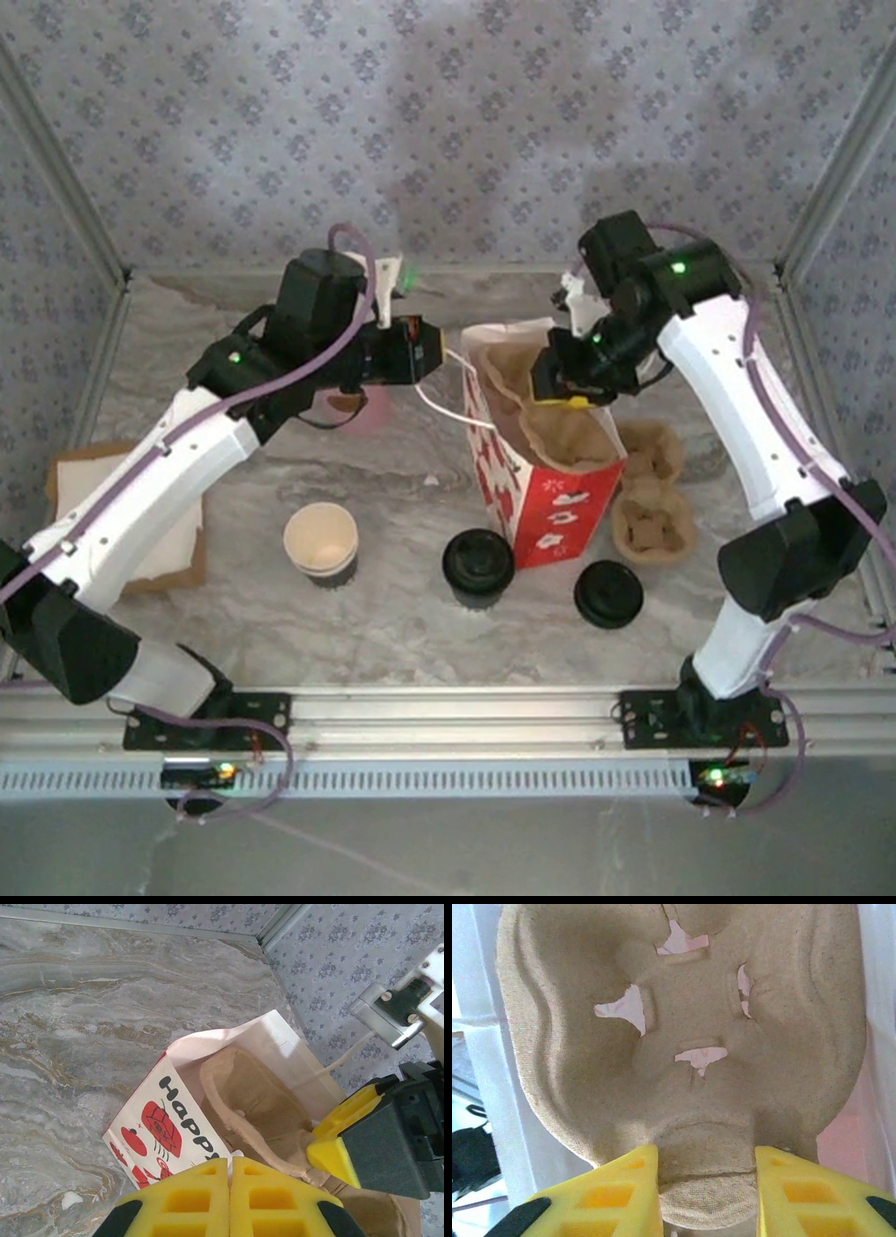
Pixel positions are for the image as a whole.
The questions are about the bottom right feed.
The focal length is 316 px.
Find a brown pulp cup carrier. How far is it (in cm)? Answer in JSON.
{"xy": [688, 1012], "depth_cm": 11.6}
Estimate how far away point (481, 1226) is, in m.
0.601
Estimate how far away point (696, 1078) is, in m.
0.105
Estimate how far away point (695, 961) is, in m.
0.113
